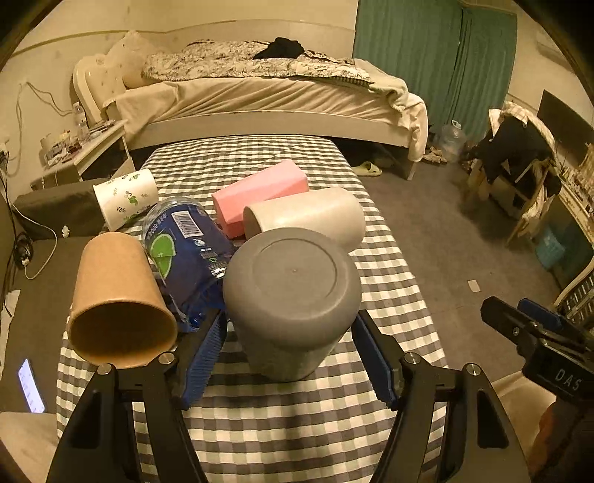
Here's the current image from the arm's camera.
Does the surface at column 225, row 132 appear deeper in the image than the surface at column 297, row 245? Answer in JSON. Answer: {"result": true}
Does the surface at column 371, row 230 appear deeper in the image than the surface at column 121, row 381? Answer in JSON. Answer: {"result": true}
Does the surface at column 315, row 102 appear deeper in the image than the surface at column 94, row 246? Answer in JSON. Answer: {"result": true}
what is distance of the surface at column 377, row 275 to the camera
I need it in centimeters. Answer in JSON. Answer: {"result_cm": 22.8}
Estimate the true distance between the surface at column 121, row 381 and the surface at column 371, row 230. I need it in centimeters. Answer in JSON. Answer: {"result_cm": 27.9}
